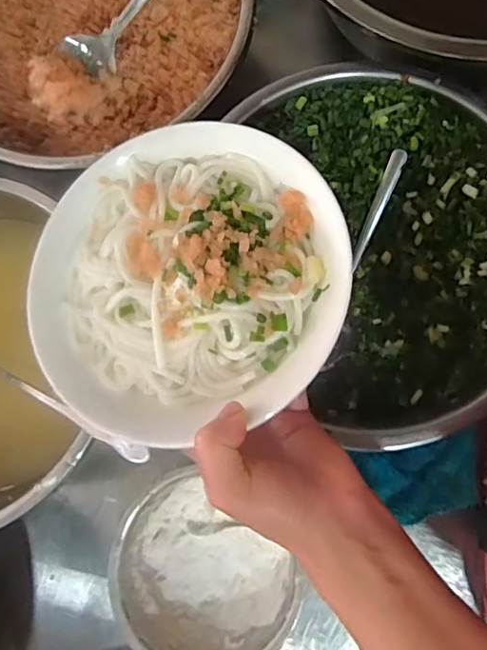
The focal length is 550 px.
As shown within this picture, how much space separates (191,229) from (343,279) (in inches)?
3.90

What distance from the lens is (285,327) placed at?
327 millimetres

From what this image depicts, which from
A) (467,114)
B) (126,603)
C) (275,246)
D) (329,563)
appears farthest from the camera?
(126,603)

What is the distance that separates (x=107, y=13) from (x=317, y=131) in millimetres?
250

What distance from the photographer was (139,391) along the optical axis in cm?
35.4

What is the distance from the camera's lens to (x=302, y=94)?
0.42 m

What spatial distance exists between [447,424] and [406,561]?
11.0 centimetres

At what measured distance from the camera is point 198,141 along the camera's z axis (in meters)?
0.35

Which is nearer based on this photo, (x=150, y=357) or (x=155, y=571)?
(x=150, y=357)

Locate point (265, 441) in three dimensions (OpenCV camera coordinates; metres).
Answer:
(0.015, 0.069, 0.356)

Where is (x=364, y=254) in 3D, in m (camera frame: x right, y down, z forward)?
(0.101, -0.060, 0.444)

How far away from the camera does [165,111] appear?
0.48m

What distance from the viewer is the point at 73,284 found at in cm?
36.6

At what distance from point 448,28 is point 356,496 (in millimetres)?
525

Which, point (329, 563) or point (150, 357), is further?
point (150, 357)

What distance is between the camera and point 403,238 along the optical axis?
17.01 inches

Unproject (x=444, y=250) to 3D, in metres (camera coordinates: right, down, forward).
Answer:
(0.160, -0.060, 0.420)

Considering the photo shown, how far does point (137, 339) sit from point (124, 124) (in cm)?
24.9

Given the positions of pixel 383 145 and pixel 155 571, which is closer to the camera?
pixel 383 145

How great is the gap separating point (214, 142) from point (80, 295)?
13.2cm

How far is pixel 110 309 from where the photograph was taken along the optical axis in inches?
13.96

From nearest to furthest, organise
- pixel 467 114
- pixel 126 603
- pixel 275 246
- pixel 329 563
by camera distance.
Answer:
pixel 329 563
pixel 275 246
pixel 467 114
pixel 126 603

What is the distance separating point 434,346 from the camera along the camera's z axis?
0.43 metres
